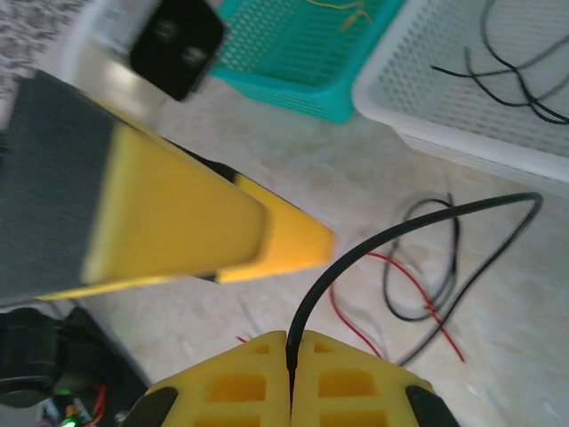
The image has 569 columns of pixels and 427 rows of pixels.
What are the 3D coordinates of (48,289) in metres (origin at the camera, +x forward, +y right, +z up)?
(0.073, -0.050, -0.015)

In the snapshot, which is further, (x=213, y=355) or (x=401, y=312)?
(x=213, y=355)

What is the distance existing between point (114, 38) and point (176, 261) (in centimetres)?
10.3

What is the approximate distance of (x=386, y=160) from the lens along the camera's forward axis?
41.3 centimetres

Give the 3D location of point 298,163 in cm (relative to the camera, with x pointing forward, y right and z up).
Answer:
(46.3, 1.8, 7.1)

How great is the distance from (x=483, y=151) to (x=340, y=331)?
210 millimetres

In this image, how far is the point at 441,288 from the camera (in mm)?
331

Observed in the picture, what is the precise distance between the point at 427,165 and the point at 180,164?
0.36 meters

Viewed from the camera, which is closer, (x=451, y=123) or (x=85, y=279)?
(x=85, y=279)

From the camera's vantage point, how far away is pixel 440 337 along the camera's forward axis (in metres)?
0.32

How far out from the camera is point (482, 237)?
1.101ft

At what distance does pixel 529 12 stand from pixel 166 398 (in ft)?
1.76

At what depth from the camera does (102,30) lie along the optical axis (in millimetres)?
133

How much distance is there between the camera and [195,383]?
6.5 cm

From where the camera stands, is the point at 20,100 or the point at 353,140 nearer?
the point at 20,100

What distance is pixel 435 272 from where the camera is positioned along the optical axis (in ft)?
1.11

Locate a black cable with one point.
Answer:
[444, 213]

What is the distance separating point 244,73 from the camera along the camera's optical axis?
41.8cm
